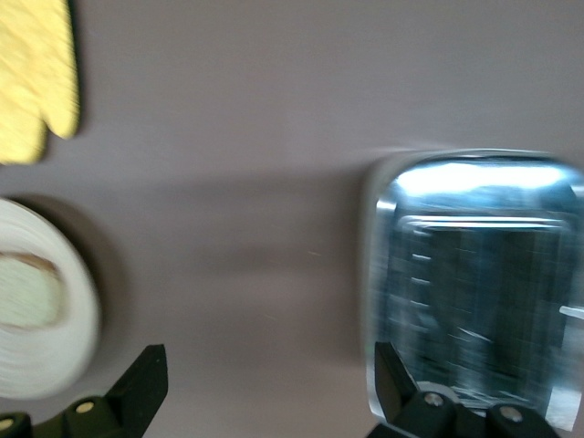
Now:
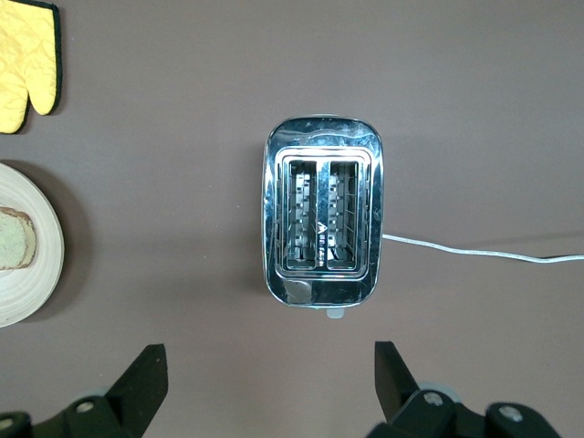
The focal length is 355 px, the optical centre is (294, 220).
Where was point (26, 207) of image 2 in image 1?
[50, 255]
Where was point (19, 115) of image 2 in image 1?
[34, 139]
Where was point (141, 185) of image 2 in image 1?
[186, 224]
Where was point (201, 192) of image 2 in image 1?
[263, 233]
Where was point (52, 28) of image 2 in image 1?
[65, 22]
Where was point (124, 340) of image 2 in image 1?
[173, 409]
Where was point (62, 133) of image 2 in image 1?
[86, 159]
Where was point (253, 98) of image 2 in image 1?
[334, 103]
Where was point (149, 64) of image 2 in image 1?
[190, 62]
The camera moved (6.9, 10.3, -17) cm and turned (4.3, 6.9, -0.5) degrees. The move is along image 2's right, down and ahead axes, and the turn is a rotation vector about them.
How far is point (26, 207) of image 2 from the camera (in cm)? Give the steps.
Same point in image 1: (50, 255)
Lens distortion: small
Corrected for the turn = (50, 255) rotated by (-4.3, -6.9, 0.5) degrees = (-23, 284)
Parallax in y = 284 - 207 = 77 px
Pixels from centre = 284 - 220 = 64 px
Depth = (focal length * move down - pixels from centre * move ahead) / parallax = (355 * 10.3 - 64 * (-17)) / 77 = (3656.5 - (-1088)) / 77 = 4744.5 / 77 = 61.6 cm
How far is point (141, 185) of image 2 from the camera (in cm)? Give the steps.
Same point in image 1: (186, 224)
Lens distortion: small
Corrected for the turn = (186, 224) rotated by (-4.3, -6.9, 0.5) degrees = (137, 250)
Parallax in y = 250 - 185 = 65 px
Pixels from centre = 250 - 220 = 30 px
Depth = (focal length * move down - pixels from centre * move ahead) / parallax = (355 * 10.3 - 30 * (-17)) / 65 = (3656.5 - (-510)) / 65 = 4166.5 / 65 = 64.1 cm
